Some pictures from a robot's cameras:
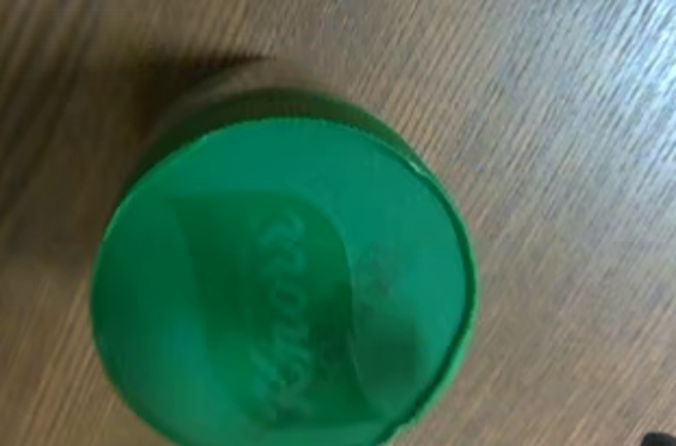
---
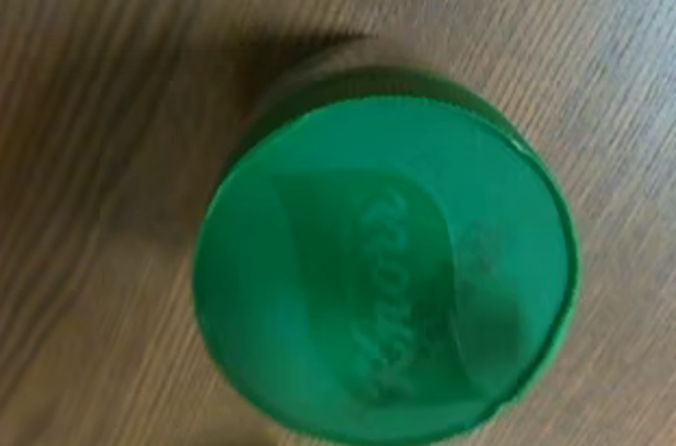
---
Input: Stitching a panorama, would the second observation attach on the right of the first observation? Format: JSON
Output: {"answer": "no"}
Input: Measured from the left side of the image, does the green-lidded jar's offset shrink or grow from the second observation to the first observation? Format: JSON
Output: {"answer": "shrink"}
